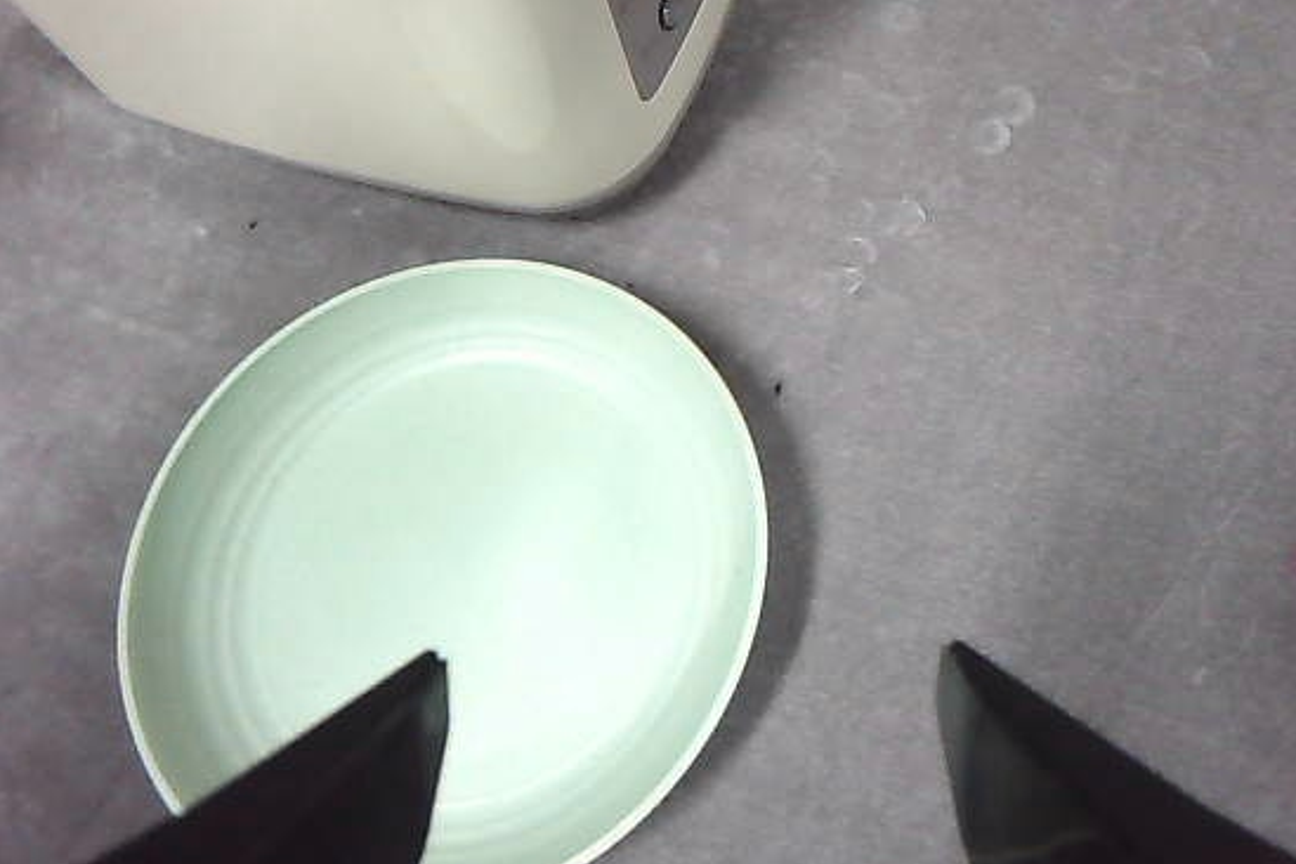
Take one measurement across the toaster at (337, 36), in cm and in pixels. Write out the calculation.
Actual size: about 23.5 cm
Opposite edges: (48, 36), (716, 36)
Size in the image = 716 - 48 = 668 px
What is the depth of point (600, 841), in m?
0.28
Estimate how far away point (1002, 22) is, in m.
0.39
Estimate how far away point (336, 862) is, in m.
0.09
